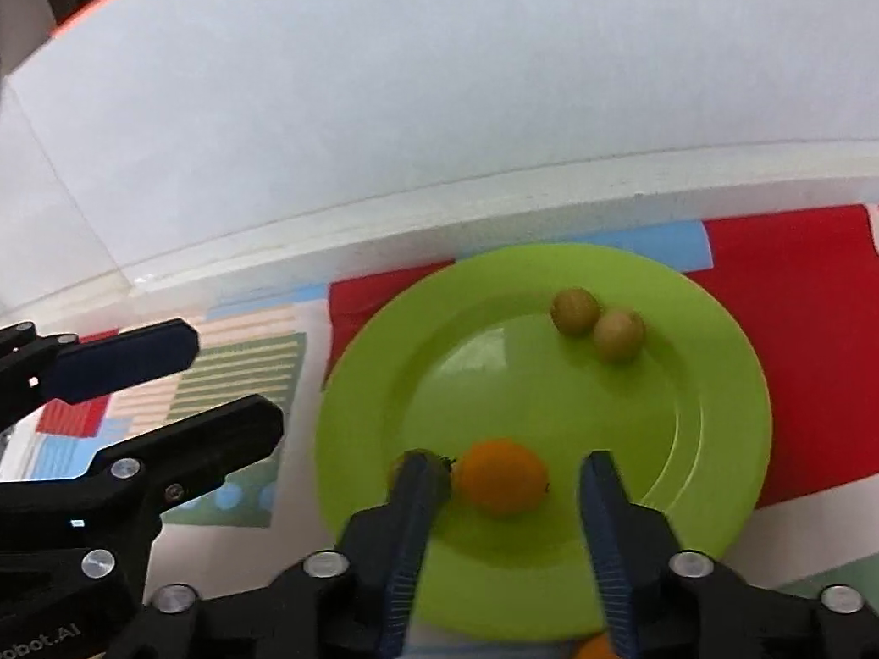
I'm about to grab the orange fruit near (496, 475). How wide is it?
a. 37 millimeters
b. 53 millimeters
a
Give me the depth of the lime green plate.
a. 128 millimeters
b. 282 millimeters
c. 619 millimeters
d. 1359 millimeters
b
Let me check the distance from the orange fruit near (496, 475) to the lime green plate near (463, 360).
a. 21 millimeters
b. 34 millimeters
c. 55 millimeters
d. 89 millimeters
d
